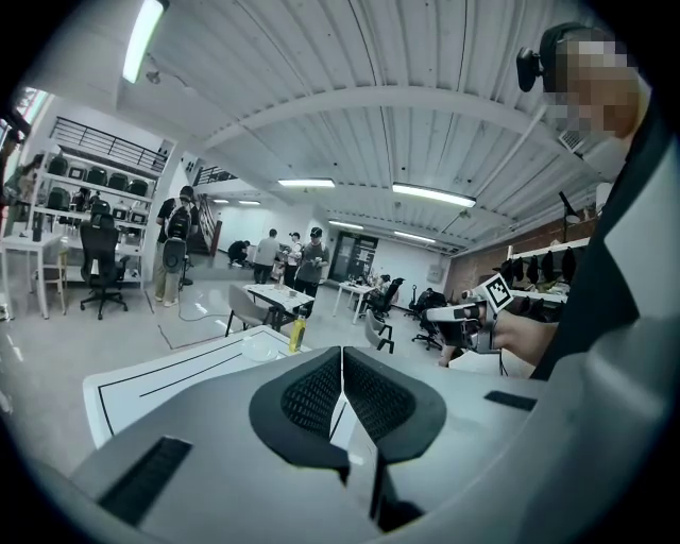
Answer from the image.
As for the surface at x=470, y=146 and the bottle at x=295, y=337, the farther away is the surface at x=470, y=146.
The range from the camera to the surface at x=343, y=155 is 2.5 m.
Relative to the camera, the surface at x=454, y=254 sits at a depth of 4.8 m.
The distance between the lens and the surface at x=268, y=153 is 2.7 m.
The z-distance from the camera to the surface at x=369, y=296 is 4.7 m.
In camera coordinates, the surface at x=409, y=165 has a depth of 2.2 m.
